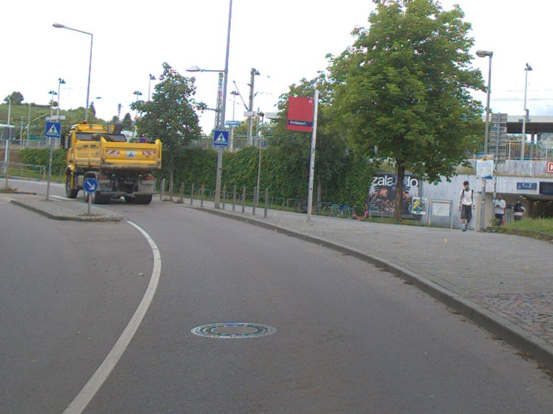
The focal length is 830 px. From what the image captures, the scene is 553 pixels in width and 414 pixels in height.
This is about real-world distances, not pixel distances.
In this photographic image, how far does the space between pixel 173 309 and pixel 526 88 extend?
47.2 m

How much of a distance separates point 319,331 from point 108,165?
2758 cm

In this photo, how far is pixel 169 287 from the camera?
450 inches

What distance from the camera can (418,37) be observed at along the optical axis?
128ft

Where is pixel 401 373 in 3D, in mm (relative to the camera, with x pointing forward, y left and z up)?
(6633, -1001, -1268)

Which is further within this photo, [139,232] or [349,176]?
[349,176]

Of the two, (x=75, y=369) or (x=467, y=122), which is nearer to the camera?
(x=75, y=369)

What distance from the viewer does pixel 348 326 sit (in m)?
8.83

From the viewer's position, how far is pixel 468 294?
10395 mm

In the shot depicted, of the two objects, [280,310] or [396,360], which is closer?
[396,360]

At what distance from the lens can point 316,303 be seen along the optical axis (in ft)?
33.8

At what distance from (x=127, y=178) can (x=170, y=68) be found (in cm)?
2658

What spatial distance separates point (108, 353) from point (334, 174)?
49848 mm

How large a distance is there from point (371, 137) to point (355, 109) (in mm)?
1808

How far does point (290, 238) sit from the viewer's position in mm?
20693

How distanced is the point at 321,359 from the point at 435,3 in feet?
109

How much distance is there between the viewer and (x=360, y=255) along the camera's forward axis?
1611cm

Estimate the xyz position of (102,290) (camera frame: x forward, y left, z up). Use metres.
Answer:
(11.25, 2.28, -1.04)

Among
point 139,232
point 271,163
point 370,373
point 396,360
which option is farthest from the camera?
point 271,163

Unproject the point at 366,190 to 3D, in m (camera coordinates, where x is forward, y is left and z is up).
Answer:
(55.76, -6.02, 1.05)

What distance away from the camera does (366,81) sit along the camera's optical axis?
35.2 metres

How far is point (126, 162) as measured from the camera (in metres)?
35.1

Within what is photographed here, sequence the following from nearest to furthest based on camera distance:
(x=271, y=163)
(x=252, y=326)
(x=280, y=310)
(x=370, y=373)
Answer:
1. (x=370, y=373)
2. (x=252, y=326)
3. (x=280, y=310)
4. (x=271, y=163)
